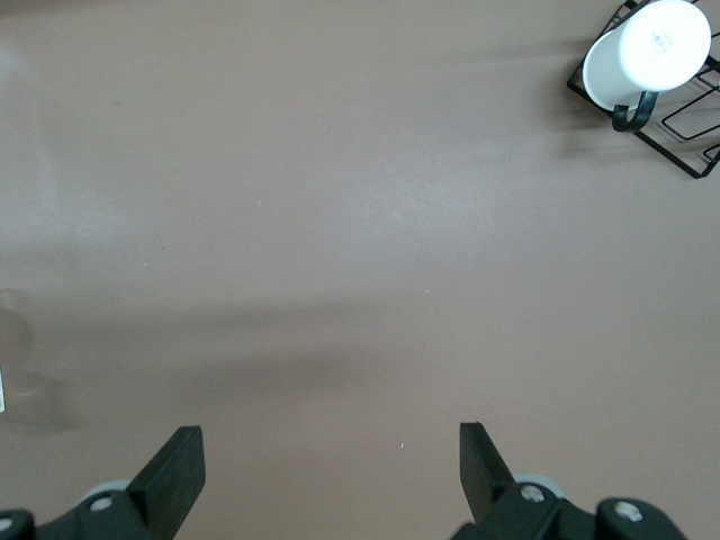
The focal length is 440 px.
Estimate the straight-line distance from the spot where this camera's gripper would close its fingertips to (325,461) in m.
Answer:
0.513

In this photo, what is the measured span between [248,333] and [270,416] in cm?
12.5

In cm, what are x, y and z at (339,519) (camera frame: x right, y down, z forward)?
(-3.5, 36.3, 63.3)

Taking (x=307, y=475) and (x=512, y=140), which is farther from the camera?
(x=307, y=475)

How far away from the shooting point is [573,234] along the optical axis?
59.5 cm

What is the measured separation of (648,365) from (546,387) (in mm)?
146

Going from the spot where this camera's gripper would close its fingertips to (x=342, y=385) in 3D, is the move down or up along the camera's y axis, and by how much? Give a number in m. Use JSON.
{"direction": "down", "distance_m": 0.102}

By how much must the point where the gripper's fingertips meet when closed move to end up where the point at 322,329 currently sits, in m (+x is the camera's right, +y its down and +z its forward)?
(-0.046, 0.021, 0.450)

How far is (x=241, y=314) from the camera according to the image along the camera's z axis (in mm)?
616

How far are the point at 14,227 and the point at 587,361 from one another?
2.740 ft

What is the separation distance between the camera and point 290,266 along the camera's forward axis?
609 mm

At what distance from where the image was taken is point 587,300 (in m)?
0.601

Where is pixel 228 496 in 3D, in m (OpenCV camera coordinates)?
(-0.197, 0.331, 0.635)

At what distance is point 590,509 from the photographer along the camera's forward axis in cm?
62.1

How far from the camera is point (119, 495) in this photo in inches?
4.24

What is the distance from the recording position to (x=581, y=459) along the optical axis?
617 mm

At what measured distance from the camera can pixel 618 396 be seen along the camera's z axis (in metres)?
0.609

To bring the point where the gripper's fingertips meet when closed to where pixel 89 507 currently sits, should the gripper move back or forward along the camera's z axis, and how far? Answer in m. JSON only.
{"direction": "back", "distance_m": 0.063}

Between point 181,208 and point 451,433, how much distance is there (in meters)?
0.497

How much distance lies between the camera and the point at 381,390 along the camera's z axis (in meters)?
0.618

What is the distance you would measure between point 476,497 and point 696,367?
0.646 m

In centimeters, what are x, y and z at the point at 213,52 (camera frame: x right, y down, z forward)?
(-20.5, -30.0, 59.1)

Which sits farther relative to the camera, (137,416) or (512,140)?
(137,416)

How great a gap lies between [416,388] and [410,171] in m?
0.304
